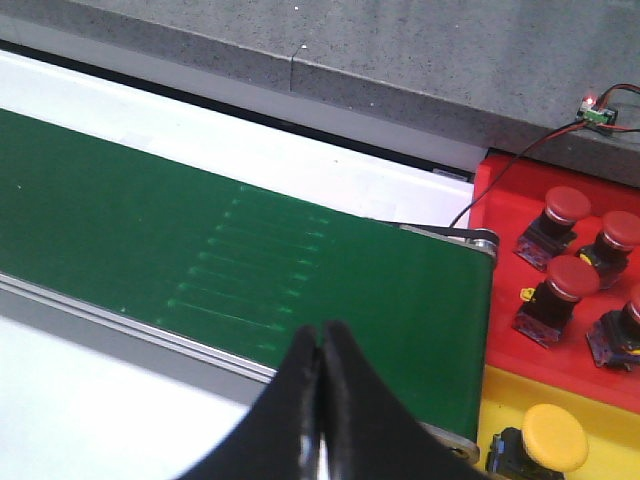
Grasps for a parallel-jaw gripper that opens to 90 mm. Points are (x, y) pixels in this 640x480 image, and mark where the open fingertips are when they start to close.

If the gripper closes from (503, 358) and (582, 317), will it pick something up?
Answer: No

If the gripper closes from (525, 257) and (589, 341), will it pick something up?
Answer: Yes

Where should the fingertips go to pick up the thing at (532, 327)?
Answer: [[521, 274], [590, 321]]

